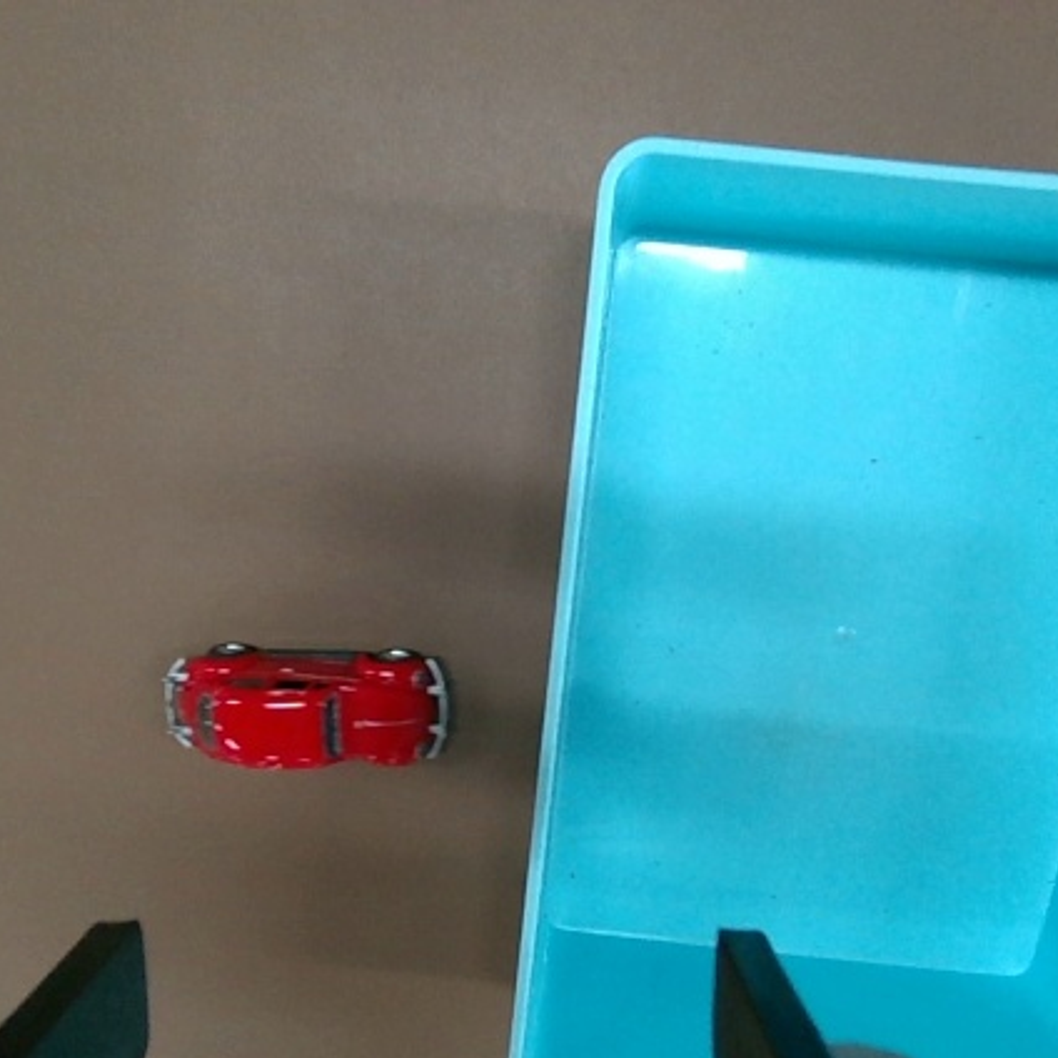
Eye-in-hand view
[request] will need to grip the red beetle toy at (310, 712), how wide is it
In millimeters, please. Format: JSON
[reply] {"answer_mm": 50}
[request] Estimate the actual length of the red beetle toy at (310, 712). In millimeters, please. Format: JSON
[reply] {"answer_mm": 119}
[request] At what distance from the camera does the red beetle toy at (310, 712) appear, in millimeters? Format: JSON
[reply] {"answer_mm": 378}
